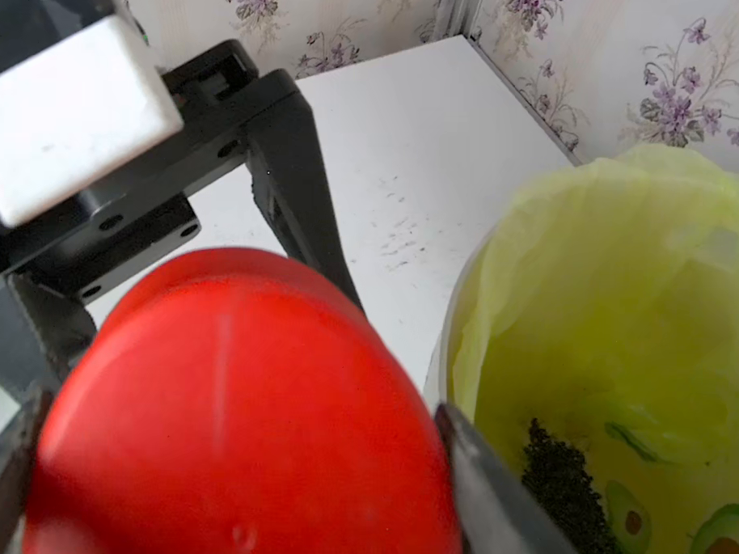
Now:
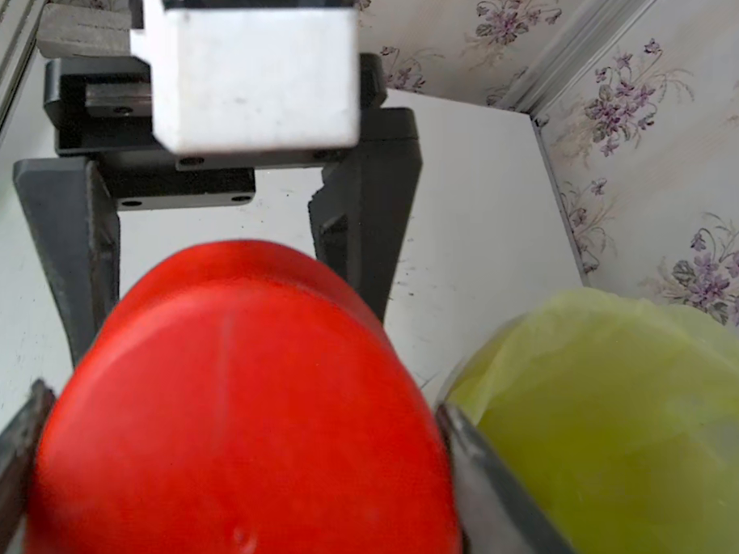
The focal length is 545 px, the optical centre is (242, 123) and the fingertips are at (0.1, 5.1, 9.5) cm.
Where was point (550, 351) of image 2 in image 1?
[531, 248]
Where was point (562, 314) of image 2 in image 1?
[527, 209]
